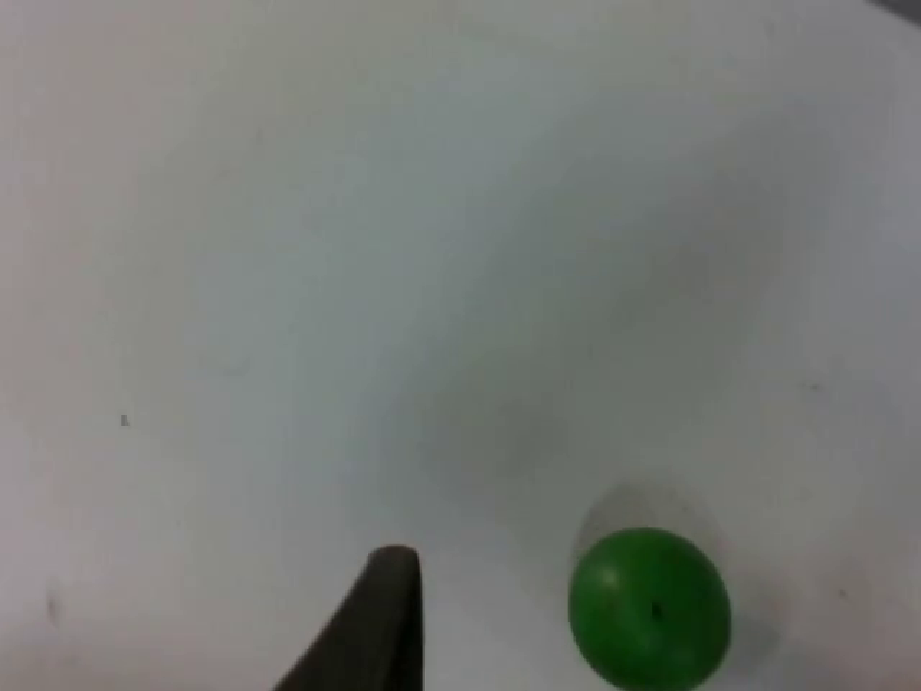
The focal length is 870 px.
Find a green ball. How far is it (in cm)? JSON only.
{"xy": [651, 612], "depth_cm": 22.6}
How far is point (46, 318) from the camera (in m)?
0.292
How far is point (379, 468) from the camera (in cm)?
27.7
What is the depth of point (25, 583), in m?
0.271
